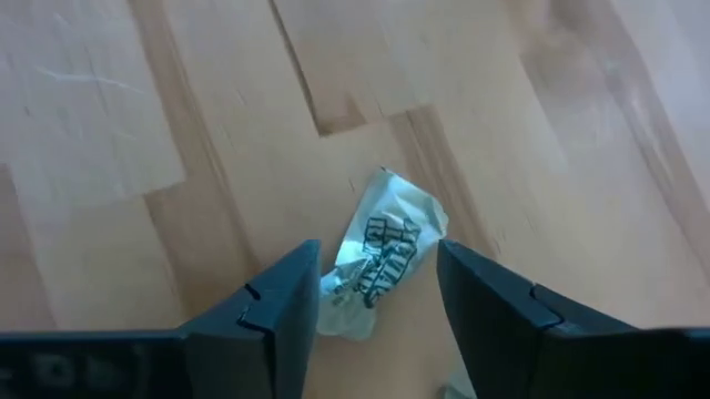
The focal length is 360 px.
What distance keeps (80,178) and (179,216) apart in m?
0.030

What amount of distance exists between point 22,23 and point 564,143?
18.7 cm

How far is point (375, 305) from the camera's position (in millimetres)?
115

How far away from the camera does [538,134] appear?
0.138 metres

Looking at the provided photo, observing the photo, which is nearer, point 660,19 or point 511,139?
point 511,139

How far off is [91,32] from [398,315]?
5.16 inches

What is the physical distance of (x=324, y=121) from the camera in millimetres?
122

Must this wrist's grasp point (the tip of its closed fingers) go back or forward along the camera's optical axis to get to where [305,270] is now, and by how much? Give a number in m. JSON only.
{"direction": "back", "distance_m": 0.026}

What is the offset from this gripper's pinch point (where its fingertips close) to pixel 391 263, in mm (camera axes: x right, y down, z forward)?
(2, 2, 5)

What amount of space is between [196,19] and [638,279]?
0.605 feet

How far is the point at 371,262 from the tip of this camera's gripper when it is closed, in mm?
6

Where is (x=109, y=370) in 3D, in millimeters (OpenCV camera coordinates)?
(-23, 16, 34)

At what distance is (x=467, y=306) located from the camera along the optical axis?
87 mm

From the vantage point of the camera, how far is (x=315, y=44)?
0.126m

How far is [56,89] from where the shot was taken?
107mm

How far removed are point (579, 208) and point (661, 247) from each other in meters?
0.039

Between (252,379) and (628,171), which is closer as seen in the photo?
(252,379)

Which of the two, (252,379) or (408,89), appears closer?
(252,379)

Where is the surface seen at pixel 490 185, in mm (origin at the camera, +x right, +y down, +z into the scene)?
(50, -5, 130)

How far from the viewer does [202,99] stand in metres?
0.115

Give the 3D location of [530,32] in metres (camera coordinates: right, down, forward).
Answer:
(0.072, -0.067, 0.145)

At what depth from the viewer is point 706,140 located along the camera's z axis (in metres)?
0.155

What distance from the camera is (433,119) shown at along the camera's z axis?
0.426 feet

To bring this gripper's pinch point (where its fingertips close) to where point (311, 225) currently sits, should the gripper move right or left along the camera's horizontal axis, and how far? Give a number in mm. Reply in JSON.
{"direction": "left", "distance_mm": 24}

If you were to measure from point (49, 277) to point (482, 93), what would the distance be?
5.92 inches

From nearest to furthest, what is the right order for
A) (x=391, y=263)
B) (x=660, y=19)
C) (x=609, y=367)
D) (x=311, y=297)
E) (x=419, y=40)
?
(x=609, y=367) < (x=311, y=297) < (x=391, y=263) < (x=419, y=40) < (x=660, y=19)

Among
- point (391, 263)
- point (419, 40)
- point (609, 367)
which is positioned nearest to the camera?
point (609, 367)
